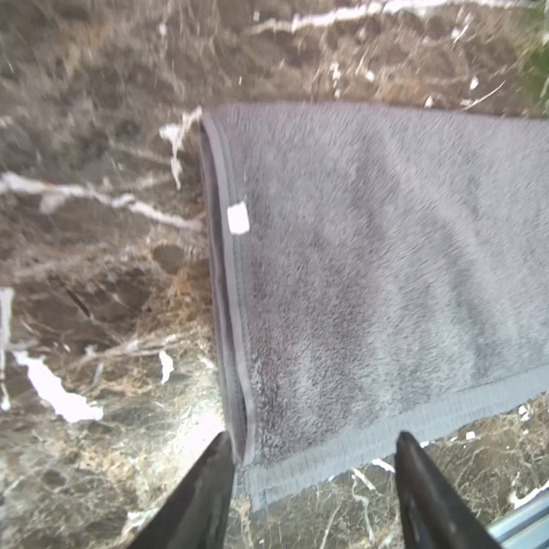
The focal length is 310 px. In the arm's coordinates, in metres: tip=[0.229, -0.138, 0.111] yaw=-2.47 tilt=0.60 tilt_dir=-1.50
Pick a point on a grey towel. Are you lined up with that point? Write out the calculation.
Grey towel: pixel (434, 273)
Going straight down, the gripper lands at: (258, 379)
Error right in the picture ≈ 0.109 m
Error up in the picture ≈ 0.053 m
Picture right, in the arm's axes = (cos(yaw), sin(yaw)) = (cos(-2.47), sin(-2.47)) = (-0.783, -0.622)
Picture up, in the arm's axes = (-sin(yaw), cos(yaw)) = (0.622, -0.783)
Move = error right * picture right + error up * picture up = 0.109 * (-0.783, -0.622) + 0.053 * (0.622, -0.783) = (-0.052, -0.109) m
Goal = tip + move = (0.229, -0.138) + (-0.052, -0.109) = (0.177, -0.247) m
Length of the move = sqrt((-0.052)^2 + (-0.109)^2) = 0.121 m
Lined up (within 0.02 m)? 0.121 >= 0.02, so no
